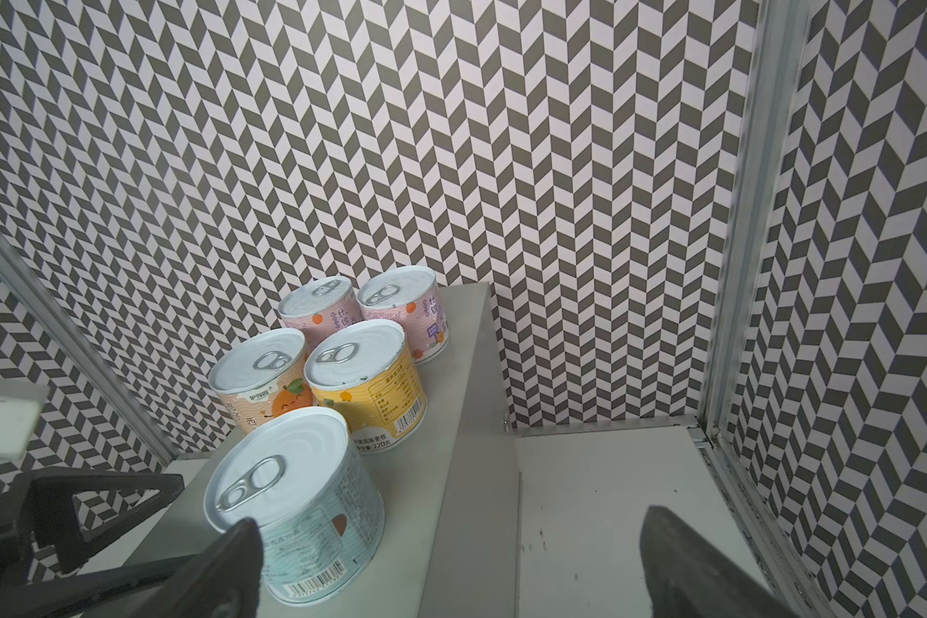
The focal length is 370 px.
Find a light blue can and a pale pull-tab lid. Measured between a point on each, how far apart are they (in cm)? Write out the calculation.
Light blue can: at (292, 479), depth ≈ 18.2 cm
Pale pull-tab lid: at (241, 491), depth ≈ 18.3 cm
Offset across the image ≈ 2.7 cm
Depth offset = 18.3 − 18.2 = 0.1 cm
Distance = √(offset across the image² + depth offset²) = √(2.7² + 0.1²) = 2.7 cm
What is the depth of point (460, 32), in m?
0.43
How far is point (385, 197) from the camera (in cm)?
53.8
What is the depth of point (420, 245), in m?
0.57
